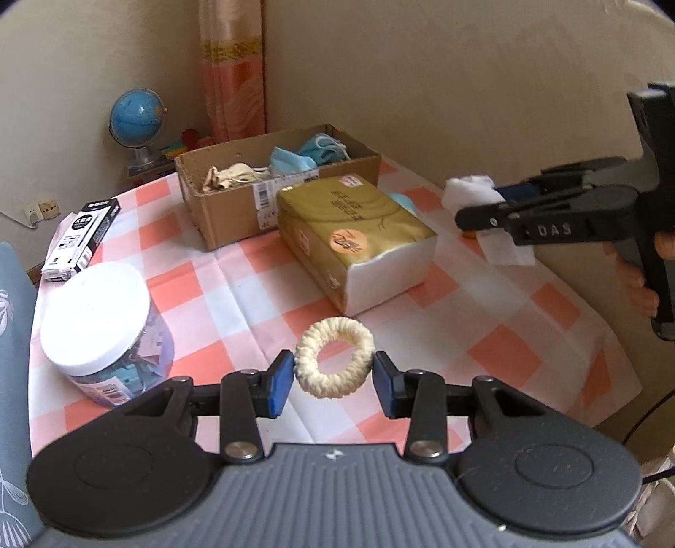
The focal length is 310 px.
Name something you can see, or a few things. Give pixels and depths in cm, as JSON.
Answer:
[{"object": "cream scrunchie", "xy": [336, 358], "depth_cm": 23.7}, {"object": "white lid", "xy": [99, 312], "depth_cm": 17.2}, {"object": "open cardboard box", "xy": [220, 207], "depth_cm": 28.8}, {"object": "gold tissue pack", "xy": [355, 236], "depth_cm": 24.6}, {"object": "black-and-white carton", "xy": [82, 234], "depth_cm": 31.2}, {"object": "blue globe", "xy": [137, 120], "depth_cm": 77.7}]

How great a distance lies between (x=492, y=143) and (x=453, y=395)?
37.1 cm

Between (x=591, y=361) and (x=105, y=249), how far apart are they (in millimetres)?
570

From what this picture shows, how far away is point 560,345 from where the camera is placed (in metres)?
0.243

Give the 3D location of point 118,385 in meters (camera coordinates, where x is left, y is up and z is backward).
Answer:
(0.149, -0.071, -0.173)

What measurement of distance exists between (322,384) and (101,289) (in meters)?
0.177

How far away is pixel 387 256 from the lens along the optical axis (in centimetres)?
23.8

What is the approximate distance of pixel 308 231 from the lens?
265 mm

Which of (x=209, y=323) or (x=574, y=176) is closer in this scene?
(x=574, y=176)

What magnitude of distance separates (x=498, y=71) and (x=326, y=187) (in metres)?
0.269

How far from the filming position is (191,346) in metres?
0.238

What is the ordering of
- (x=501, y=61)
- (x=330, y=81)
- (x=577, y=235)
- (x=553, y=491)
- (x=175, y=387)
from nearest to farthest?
(x=553, y=491) < (x=175, y=387) < (x=577, y=235) < (x=501, y=61) < (x=330, y=81)

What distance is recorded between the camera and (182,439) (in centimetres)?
6.0

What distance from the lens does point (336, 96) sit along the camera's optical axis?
564 mm

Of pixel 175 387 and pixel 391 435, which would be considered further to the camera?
pixel 391 435

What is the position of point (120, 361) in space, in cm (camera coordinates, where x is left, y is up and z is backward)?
(14.0, -5.2, -16.8)

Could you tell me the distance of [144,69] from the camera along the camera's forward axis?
0.806 meters

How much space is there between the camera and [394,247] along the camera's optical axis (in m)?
0.241
